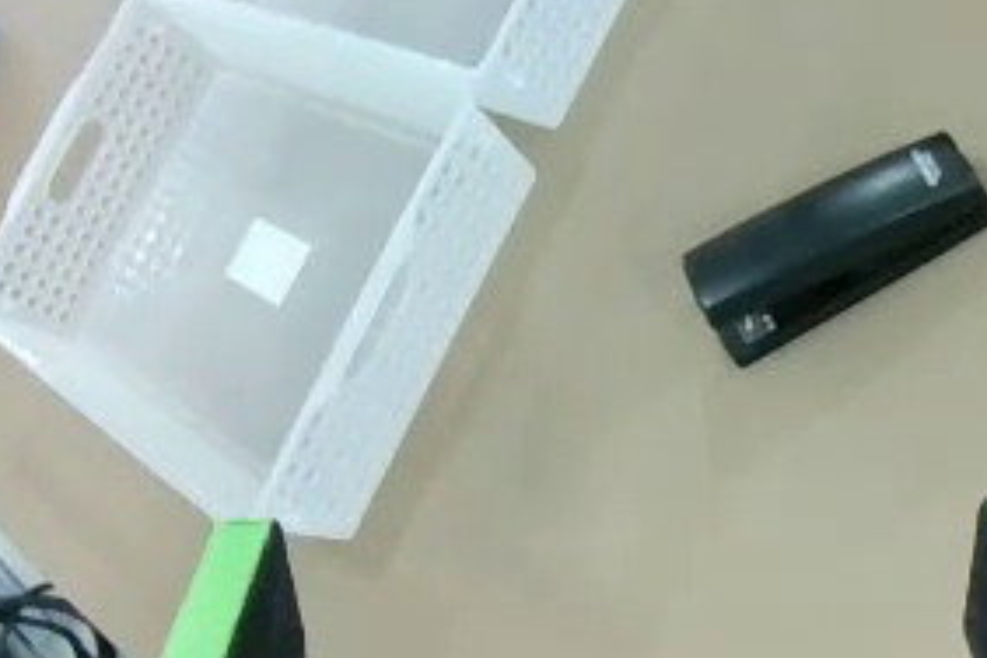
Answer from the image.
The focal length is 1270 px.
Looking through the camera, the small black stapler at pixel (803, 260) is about 46 cm away.
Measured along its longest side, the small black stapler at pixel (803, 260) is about 11 cm.
